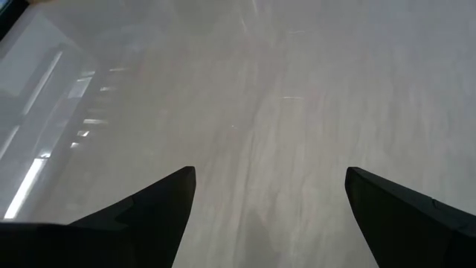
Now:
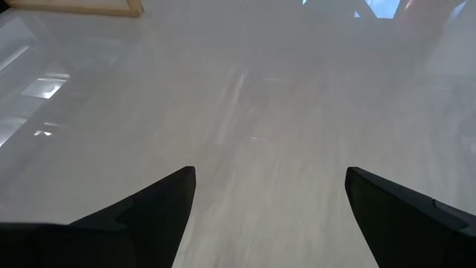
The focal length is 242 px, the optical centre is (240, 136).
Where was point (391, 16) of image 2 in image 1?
out of view
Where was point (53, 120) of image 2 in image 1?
[90, 117]
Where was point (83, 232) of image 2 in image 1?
on the gripper
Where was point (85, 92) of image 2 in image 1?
[114, 85]
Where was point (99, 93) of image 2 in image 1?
[127, 83]
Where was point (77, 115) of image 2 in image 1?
[111, 108]
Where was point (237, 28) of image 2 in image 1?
out of view
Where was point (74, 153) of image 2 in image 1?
[114, 145]
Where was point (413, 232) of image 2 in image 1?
on the gripper
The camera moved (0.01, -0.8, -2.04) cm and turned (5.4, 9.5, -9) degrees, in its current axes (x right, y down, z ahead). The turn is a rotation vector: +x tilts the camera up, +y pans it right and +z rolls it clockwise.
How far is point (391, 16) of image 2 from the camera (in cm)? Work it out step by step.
Match in image 1: out of view, so can't triangulate
Estimated depth ≈ 29.0 cm
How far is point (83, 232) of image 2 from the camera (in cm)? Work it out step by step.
Match in image 1: it moves with the camera, so can't triangulate
Estimated depth ≈ 4.6 cm
